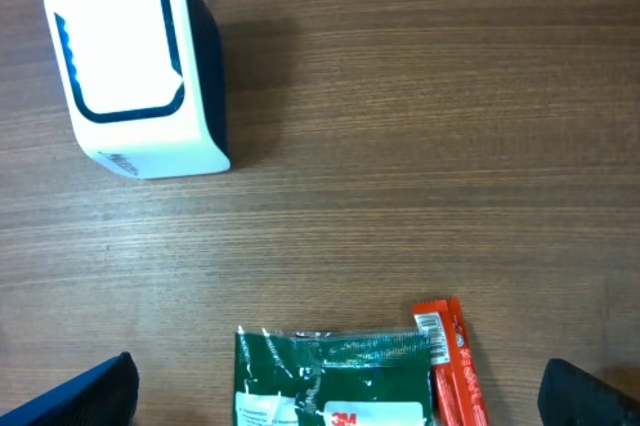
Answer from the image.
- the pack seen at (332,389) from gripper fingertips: 7.0 inches.
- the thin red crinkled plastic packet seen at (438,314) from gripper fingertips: 7.4 inches.
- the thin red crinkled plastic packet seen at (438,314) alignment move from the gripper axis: 2.5 inches to the right, then 3.7 inches down.
